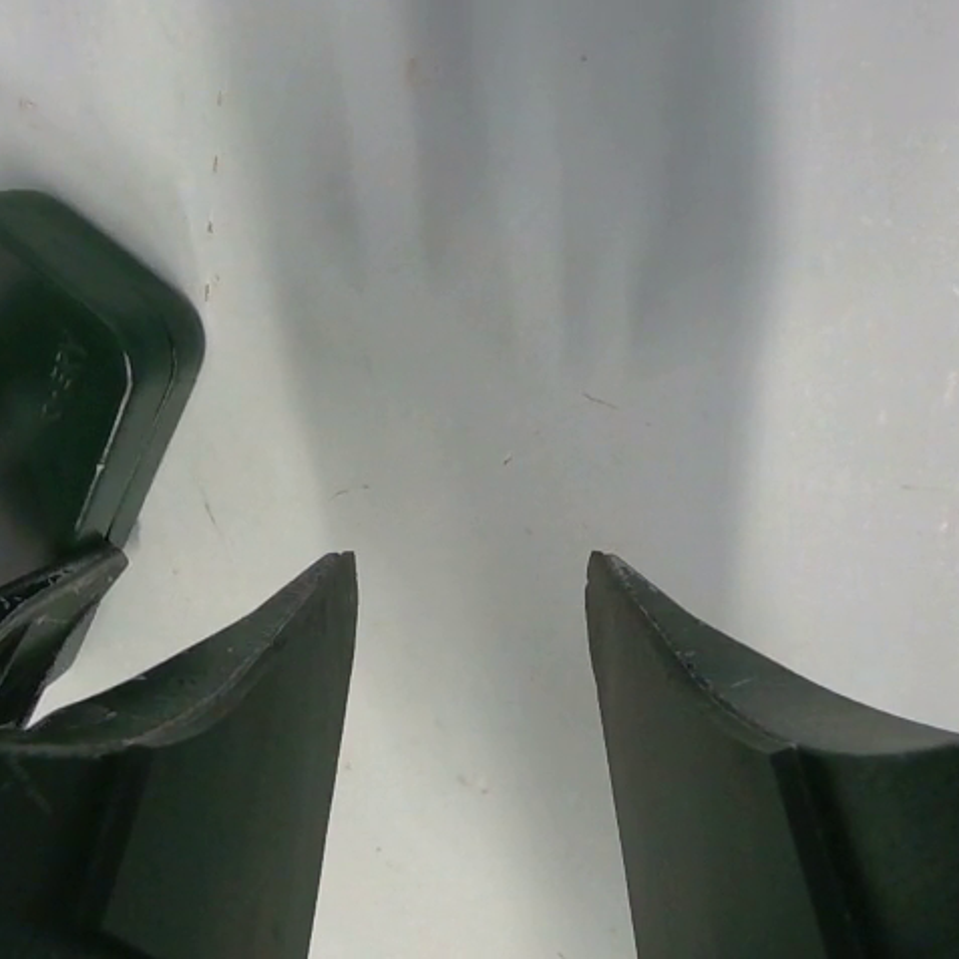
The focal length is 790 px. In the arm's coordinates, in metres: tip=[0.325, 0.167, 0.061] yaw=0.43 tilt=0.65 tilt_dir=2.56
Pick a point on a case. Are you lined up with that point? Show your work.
Case: pixel (15, 397)
Spot straight below the gripper: (540, 493)
Offset right in the image ≈ -0.132 m
Offset up in the image ≈ 0.020 m
Image right, in the arm's axes = (cos(yaw), sin(yaw)) = (cos(0.43), sin(0.43)) = (0.909, 0.417)
Image up, in the arm's axes = (-sin(yaw), cos(yaw)) = (-0.417, 0.909)
Move = offset right × image right + offset up × image up = -0.132 × (0.909, 0.417) + 0.020 × (-0.417, 0.909) = (-0.128, -0.037) m
Target = tip + move = (0.325, 0.167) + (-0.128, -0.037) = (0.197, 0.130) m
Length of the move = √((-0.128)² + (-0.037)²) = 0.133 m
Lined up (within 0.02 m)? 0.133 ≥ 0.02, so no
